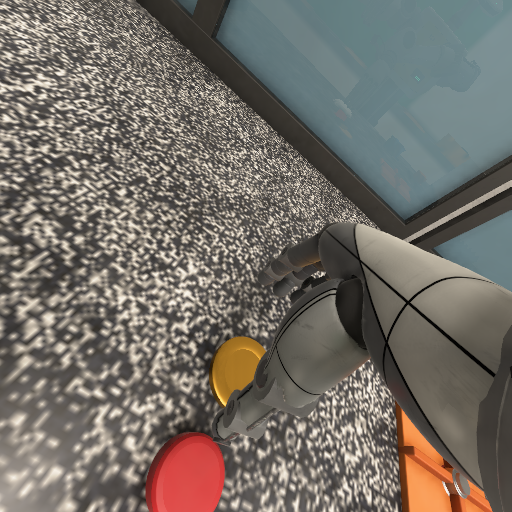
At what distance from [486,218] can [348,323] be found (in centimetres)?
69.0

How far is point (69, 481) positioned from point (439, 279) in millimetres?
225

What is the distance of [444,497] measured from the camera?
29.5cm

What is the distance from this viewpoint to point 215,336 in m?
0.246

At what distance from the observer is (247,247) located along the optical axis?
0.336m

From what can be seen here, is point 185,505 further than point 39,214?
No

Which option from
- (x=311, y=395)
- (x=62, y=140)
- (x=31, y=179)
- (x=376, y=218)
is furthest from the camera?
(x=376, y=218)

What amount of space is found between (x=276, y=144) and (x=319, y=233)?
0.477 meters

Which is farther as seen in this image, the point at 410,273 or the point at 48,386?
the point at 48,386

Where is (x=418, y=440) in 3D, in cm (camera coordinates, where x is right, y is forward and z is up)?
(21.3, 31.9, -24.2)

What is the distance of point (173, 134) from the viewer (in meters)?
0.368

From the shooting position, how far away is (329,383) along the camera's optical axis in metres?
0.089

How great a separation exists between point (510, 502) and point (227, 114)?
57.1 cm

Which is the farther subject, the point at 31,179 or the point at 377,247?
the point at 31,179

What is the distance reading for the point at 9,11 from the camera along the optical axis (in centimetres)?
30.9

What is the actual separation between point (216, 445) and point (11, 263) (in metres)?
0.208

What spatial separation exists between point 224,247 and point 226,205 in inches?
2.99

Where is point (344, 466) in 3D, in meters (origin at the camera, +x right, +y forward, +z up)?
(0.092, 0.253, -0.219)

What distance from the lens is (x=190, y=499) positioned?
0.523ft

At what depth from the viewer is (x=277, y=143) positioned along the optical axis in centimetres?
56.0

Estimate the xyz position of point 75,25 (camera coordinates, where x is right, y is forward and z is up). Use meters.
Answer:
(-0.273, 0.368, 0.349)

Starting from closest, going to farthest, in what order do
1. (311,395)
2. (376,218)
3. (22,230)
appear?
(311,395), (22,230), (376,218)

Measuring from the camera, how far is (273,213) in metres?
0.411
